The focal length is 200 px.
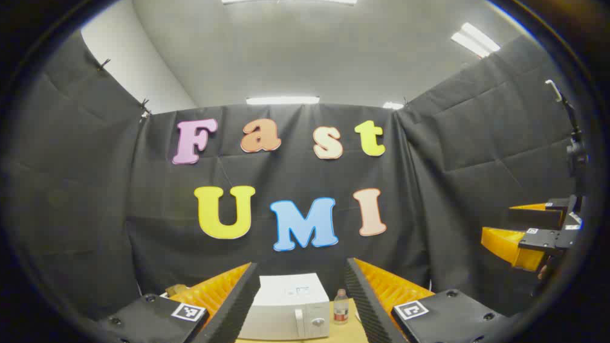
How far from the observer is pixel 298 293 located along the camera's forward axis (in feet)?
1.934

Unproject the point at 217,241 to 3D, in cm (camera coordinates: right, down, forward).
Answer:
(-49.4, 44.8, 94.9)

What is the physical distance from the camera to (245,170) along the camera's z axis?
1.122 m

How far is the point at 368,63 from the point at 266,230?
259.4 centimetres

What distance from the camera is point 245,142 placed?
117.8 cm

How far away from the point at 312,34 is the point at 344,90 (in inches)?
47.60

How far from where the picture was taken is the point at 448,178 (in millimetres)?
877

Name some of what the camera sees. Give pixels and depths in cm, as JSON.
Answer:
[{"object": "small bottle", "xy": [340, 307], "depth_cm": 57.2}, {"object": "white microwave", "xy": [282, 308], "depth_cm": 48.3}]

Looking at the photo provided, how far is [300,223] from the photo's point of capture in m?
1.073

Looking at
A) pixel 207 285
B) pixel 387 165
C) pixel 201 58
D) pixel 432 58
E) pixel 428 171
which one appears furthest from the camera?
pixel 201 58

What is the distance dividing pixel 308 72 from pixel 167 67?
2.124m

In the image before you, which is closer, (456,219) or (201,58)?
(456,219)

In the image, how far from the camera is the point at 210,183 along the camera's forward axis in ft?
3.468

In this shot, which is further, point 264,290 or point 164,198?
point 164,198

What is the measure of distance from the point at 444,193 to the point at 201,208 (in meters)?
1.434

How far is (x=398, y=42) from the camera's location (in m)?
1.609

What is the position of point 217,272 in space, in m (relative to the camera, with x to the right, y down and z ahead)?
(-0.499, 0.657, 0.880)

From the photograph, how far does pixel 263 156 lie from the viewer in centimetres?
116.4
